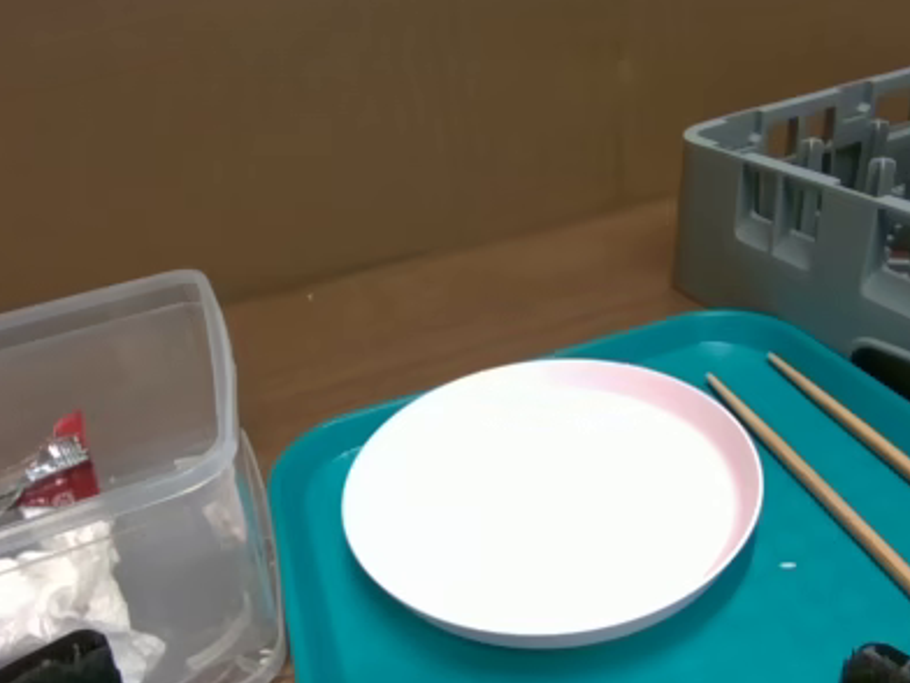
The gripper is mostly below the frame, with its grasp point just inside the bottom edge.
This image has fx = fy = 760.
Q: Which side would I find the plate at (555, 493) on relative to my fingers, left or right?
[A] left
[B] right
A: B
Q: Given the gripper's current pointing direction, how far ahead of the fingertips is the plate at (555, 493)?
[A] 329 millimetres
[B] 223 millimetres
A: B
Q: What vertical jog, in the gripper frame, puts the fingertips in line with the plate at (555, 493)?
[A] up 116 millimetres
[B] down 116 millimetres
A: B
